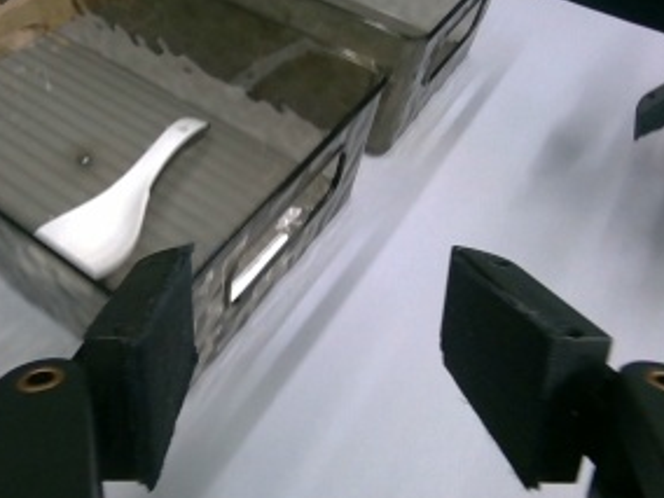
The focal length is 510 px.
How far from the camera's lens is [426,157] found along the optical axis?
1.023ft

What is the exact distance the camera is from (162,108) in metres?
0.297

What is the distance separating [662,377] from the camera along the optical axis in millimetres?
70

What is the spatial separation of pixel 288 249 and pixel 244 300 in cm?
3.3

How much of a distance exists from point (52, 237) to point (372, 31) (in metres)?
0.173

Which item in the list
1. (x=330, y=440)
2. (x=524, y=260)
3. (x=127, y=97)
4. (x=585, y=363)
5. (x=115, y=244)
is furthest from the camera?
(x=127, y=97)

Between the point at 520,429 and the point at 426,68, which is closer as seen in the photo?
the point at 520,429

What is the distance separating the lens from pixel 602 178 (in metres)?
0.326

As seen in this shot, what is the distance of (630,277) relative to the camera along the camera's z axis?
28.4cm

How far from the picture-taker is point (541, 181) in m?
0.316

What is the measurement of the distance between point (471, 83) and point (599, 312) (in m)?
0.179

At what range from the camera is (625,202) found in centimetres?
31.8

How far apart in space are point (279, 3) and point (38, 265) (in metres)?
0.163

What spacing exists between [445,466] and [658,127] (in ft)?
0.682

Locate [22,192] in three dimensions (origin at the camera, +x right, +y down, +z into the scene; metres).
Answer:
(-0.159, -0.029, 0.244)

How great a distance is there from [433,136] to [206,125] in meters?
0.139

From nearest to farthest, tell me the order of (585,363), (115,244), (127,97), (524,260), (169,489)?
1. (585,363)
2. (169,489)
3. (115,244)
4. (524,260)
5. (127,97)

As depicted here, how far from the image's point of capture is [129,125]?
0.284 meters

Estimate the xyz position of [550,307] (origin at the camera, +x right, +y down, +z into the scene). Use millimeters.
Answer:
(32, 9, 79)

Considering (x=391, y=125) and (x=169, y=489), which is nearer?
(x=169, y=489)

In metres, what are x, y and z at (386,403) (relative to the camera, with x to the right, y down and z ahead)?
(0.022, 0.065, 0.217)

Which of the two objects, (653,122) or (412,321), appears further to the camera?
(653,122)

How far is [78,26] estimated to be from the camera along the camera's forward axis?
327 millimetres
